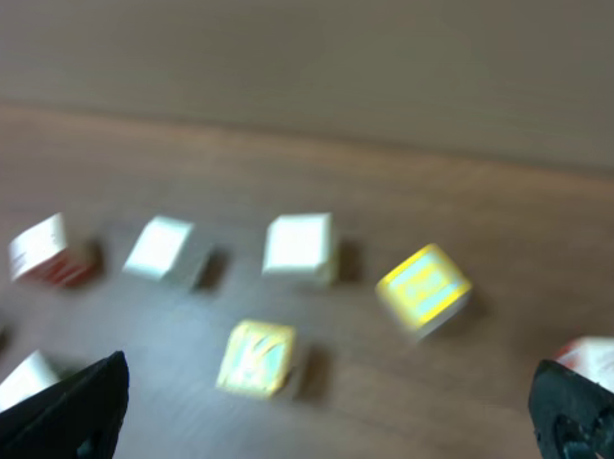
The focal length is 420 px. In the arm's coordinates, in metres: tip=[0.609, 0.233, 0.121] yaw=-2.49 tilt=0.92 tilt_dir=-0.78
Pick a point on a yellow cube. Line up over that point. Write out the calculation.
Yellow cube: at (258, 360)
Where the gripper would land: (375, 414)
Offset right in the picture ≈ -0.052 m
Offset up in the picture ≈ 0.022 m
Picture right, in the arm's axes = (cos(yaw), sin(yaw)) = (cos(-2.49), sin(-2.49)) = (-0.795, -0.606)
Picture up, in the arm's axes = (-sin(yaw), cos(yaw)) = (0.606, -0.795)
Move = offset right × picture right + offset up × picture up = -0.052 × (-0.795, -0.606) + 0.022 × (0.606, -0.795) = (0.055, 0.014) m
New position = tip + move = (0.609, 0.233) + (0.055, 0.014) = (0.664, 0.247) m
Length of the move = √(0.055² + 0.014²) = 0.057 m
Already lined up (within 0.02 m)? 0.057 ≥ 0.02, so no
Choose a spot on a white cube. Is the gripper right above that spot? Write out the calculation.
White cube: at (303, 244)
Where the gripper would land: (375, 414)
Offset right in the picture ≈ -0.032 m
Offset up in the picture ≈ 0.081 m
Picture right, in the arm's axes = (cos(yaw), sin(yaw)) = (cos(-2.49), sin(-2.49)) = (-0.795, -0.606)
Picture up, in the arm's axes = (-sin(yaw), cos(yaw)) = (0.606, -0.795)
Move = offset right × picture right + offset up × picture up = -0.032 × (-0.795, -0.606) + 0.081 × (0.606, -0.795) = (0.075, -0.045) m
New position = tip + move = (0.609, 0.233) + (0.075, -0.045) = (0.684, 0.188) m
Length of the move = √(0.075² + (-0.045)²) = 0.087 m
Lined up (within 0.02 m)? 0.087 ≥ 0.02, so no
